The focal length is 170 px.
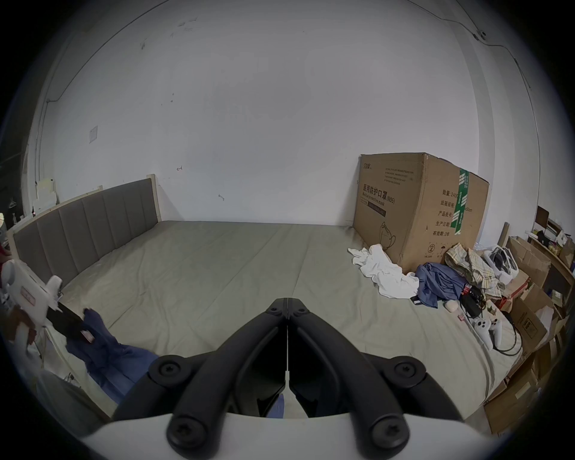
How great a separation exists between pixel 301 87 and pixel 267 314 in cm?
120.4

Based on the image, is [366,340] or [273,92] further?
[273,92]

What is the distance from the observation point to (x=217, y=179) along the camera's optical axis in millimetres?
1065

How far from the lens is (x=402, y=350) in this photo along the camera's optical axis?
0.297 metres

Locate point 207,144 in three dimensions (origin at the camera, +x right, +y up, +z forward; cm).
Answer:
(-54.0, 58.1, 97.4)

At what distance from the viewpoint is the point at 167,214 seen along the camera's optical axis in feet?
3.799

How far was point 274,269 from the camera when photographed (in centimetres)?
63.8

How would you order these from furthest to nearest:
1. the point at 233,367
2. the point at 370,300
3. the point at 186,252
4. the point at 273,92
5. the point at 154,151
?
the point at 154,151, the point at 273,92, the point at 186,252, the point at 370,300, the point at 233,367

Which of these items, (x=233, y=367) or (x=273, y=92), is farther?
(x=273, y=92)

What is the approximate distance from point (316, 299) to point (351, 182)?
2.767 feet

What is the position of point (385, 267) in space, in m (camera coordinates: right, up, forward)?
(0.385, -0.143, 0.585)

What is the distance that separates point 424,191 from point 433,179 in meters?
0.060

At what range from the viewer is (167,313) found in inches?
15.03

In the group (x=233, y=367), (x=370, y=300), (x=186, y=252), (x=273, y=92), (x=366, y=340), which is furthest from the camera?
(x=273, y=92)

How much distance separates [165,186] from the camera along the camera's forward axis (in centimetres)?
107.8

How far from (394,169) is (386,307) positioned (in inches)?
21.95

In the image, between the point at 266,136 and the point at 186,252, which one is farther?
the point at 266,136

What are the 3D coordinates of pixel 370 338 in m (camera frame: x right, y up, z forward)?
(0.215, -0.281, 0.351)

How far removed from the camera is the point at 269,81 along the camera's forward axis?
81.1 centimetres

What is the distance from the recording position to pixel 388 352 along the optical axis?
0.305 metres

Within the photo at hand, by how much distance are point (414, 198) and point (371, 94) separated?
2.800 feet

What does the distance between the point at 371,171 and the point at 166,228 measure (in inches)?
53.36

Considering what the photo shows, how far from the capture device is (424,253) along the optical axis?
0.546m
